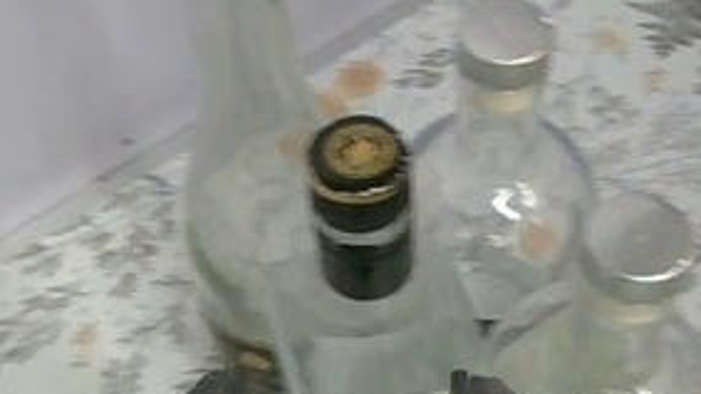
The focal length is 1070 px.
Relative to the black cap @ (355, 147), where is the grey cap @ (509, 35) along the camera's left/right, up/down and forward/back axes? Measure in millimeters. Positive means left and down and forward. Format: JSON
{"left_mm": -51, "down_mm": -47, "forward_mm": 83}
Is the 40 mm finger gap wide enough to fit the black cap @ (355, 147)? Format: JSON
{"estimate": true}
